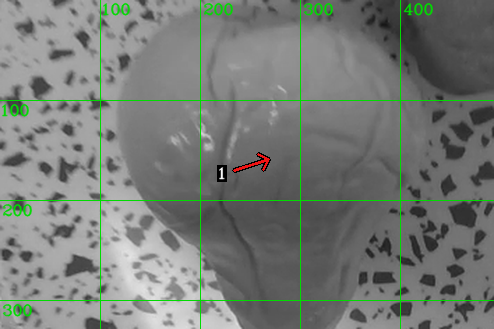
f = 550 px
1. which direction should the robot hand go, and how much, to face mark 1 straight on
right by 3 millimetres, up by 16 millimetres
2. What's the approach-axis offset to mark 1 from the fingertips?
16 millimetres
